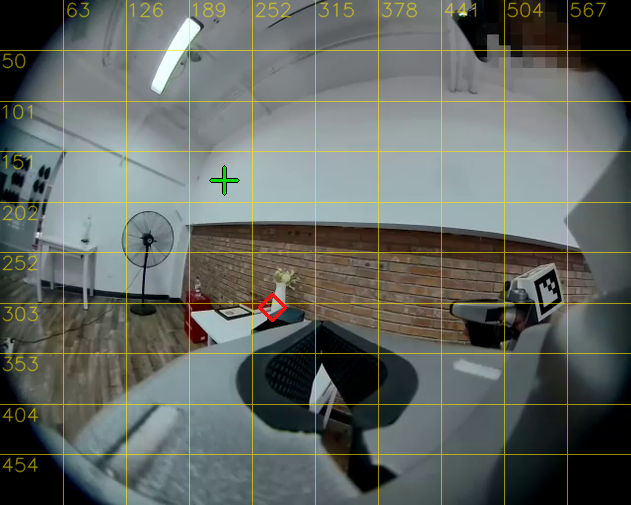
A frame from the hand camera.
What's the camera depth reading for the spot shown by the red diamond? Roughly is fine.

about 981 mm

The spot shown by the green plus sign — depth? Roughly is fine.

about 1709 mm

